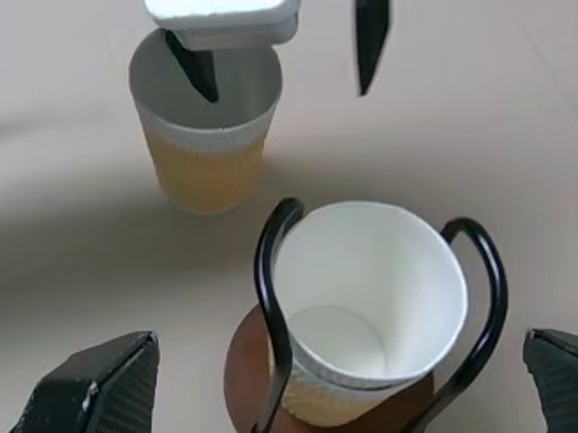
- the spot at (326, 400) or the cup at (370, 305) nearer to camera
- The spot at (326, 400) is nearer the lens.
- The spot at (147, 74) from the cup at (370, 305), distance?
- I'd say 15.0cm.
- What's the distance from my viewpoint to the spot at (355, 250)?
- Its depth is about 29.6cm.
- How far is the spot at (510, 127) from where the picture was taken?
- Maybe 43.5cm.
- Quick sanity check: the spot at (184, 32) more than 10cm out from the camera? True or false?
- True
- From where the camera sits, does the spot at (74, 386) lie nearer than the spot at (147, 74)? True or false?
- True
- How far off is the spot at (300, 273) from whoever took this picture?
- The depth is 30.1cm.
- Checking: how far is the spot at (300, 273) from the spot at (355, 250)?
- Best guess: 2.6cm.
